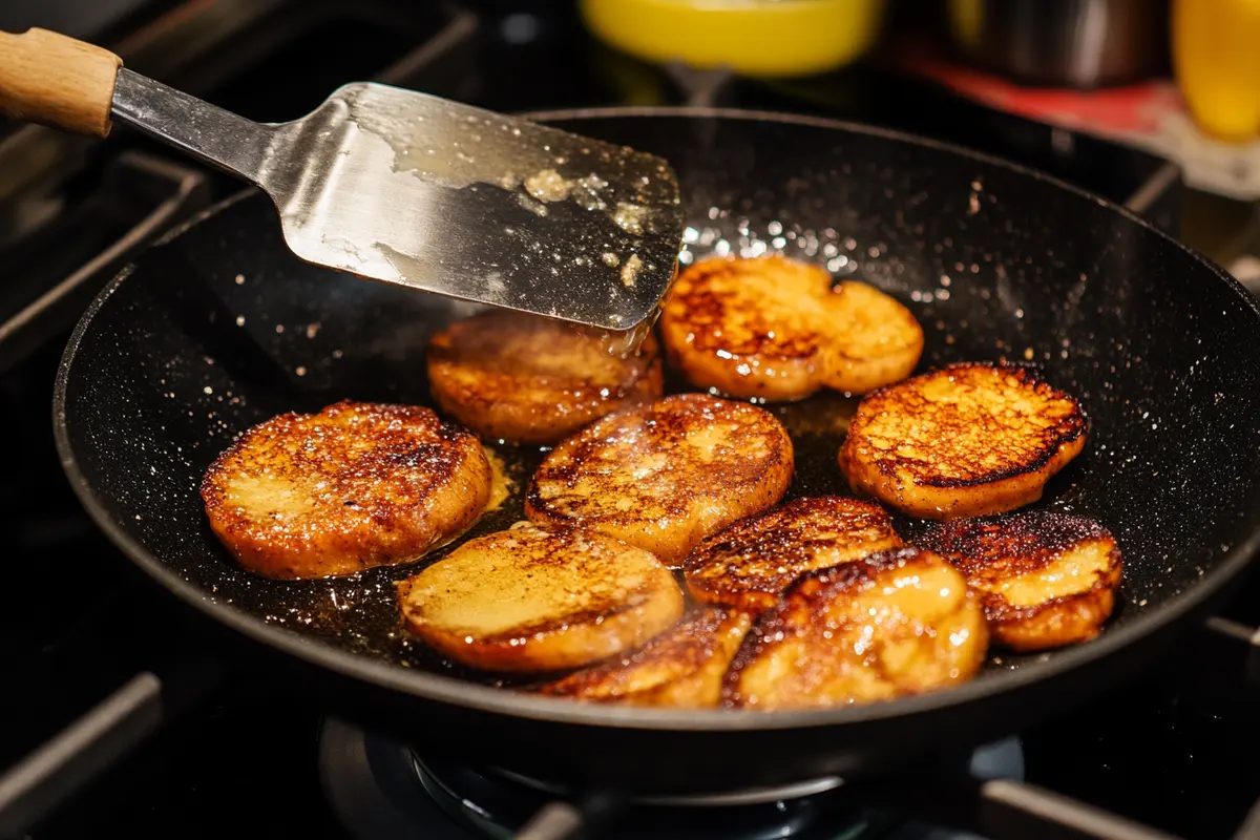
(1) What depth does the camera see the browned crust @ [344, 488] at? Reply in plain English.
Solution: Seen from the camera, the browned crust @ [344, 488] lies at a depth of 46.0cm.
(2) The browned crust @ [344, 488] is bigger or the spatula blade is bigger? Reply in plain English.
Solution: For the browned crust @ [344, 488] versus the spatula blade, the larger object is the spatula blade.
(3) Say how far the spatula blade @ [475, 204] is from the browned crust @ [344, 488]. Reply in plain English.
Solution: The direct distance between the spatula blade @ [475, 204] and the browned crust @ [344, 488] works out to 7.9cm.
